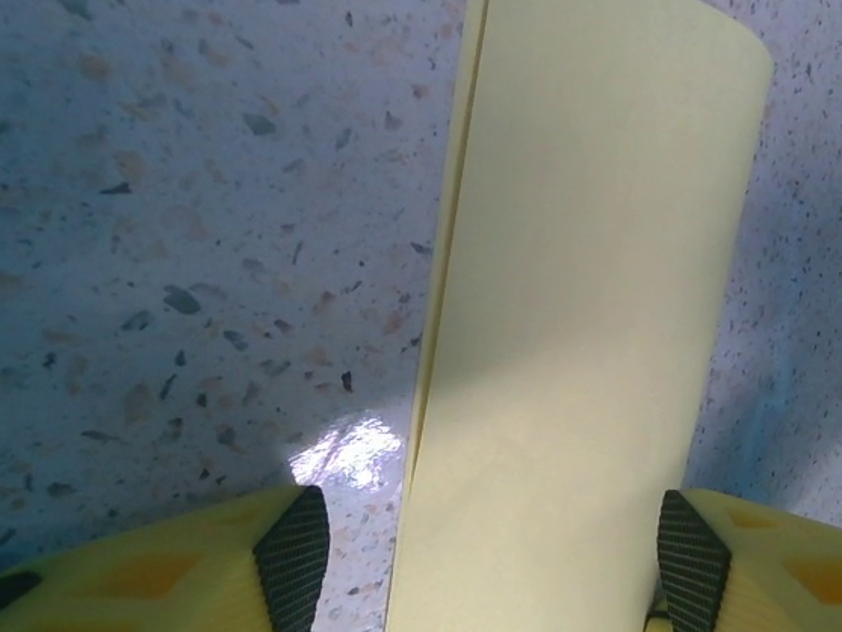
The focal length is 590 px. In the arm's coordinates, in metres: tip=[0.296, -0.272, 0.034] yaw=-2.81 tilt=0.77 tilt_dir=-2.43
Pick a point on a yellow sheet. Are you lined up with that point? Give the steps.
Yellow sheet: pixel (609, 100)
Going straight down, the gripper lands at: (410, 463)
Gap right in the image ≈ 0.052 m
Gap up in the image ≈ 0.069 m
Image right, in the arm's axes = (cos(yaw), sin(yaw)) = (cos(-2.81), sin(-2.81)) = (-0.946, -0.326)
Image up, in the arm's axes = (-sin(yaw), cos(yaw)) = (0.326, -0.946)
Move = gap right × image right + gap up × image up = 0.052 × (-0.946, -0.326) + 0.069 × (0.326, -0.946) = (-0.027, -0.082) m
New position = tip + move = (0.296, -0.272) + (-0.027, -0.082) = (0.269, -0.354) m
Length of the move = √((-0.027)² + (-0.082)²) = 0.086 m
Lined up (within 0.02 m)? 0.086 ≥ 0.02, so no
